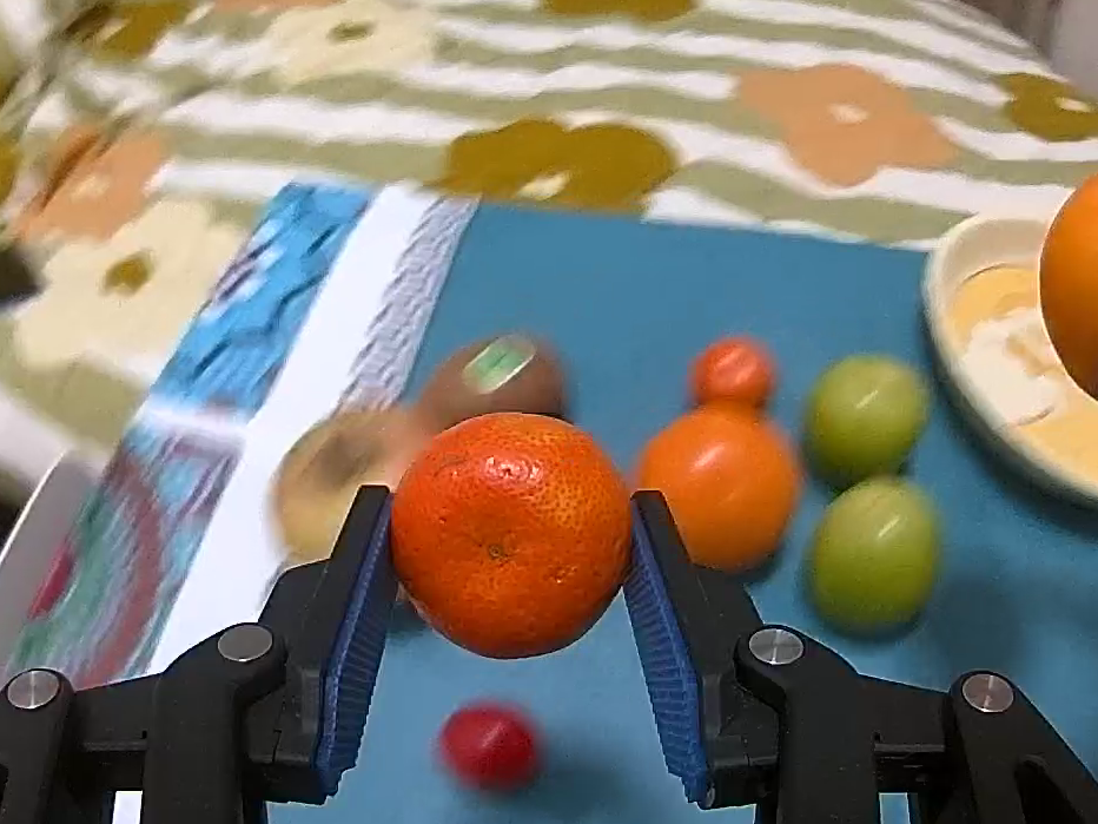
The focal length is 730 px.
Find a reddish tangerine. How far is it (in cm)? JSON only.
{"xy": [511, 535], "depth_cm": 9.4}
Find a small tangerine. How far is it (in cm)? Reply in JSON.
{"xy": [732, 370], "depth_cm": 29.3}
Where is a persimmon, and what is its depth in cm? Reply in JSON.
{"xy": [720, 486], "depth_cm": 23.6}
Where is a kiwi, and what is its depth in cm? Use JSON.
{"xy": [497, 373], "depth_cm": 29.0}
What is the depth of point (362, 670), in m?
0.082
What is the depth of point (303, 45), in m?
0.993
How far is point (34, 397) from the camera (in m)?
0.574
